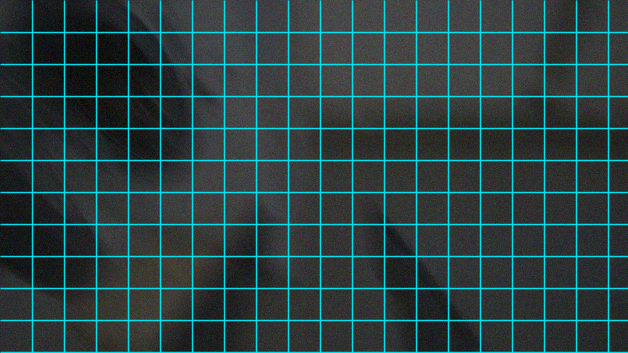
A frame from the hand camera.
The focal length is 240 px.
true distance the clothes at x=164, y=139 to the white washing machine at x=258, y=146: 28.6 cm.
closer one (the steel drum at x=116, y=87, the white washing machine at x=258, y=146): The white washing machine.
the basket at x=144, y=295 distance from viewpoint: 56.6 cm.
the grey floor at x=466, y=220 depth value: 69.0 cm.
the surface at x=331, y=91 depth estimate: 110.8 cm.
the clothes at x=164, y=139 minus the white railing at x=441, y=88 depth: -53.8 cm.
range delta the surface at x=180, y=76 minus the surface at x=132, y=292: -17.5 cm.
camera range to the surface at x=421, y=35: 100.1 cm.
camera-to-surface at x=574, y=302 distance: 45.2 cm.
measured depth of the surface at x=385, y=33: 101.2 cm.
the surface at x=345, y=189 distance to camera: 89.6 cm.
